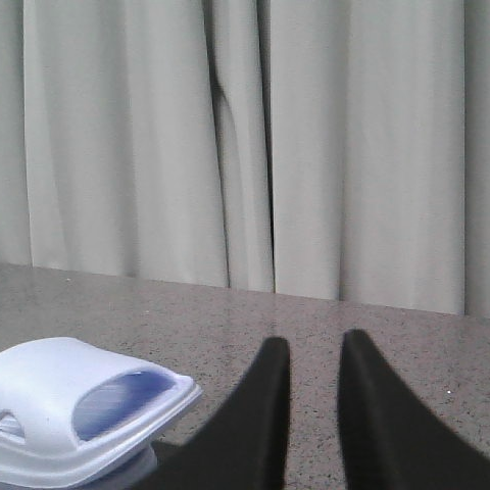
1. If you want to line up with the slippers at [78, 403], is it a left or a right move?
Left
2. What's the approach distance from the fingertips to the slippers at [78, 403], in centimetres?
~12 cm
3. Gripper-frame vertical error to the slippers at [78, 403], in centimetres?
Down: 11 cm
